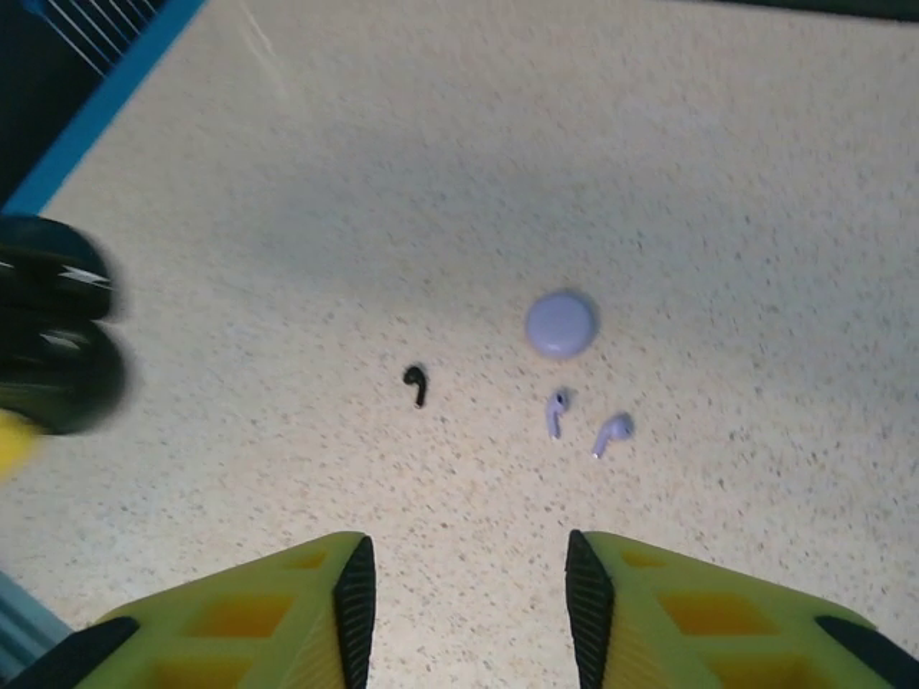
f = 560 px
Centering the tool tip on the lilac earbud seen at (621, 427) calls for a sideways translation of 10.3 cm right.
From the look of it, the lilac earbud seen at (621, 427) is 37.2 cm from the camera.
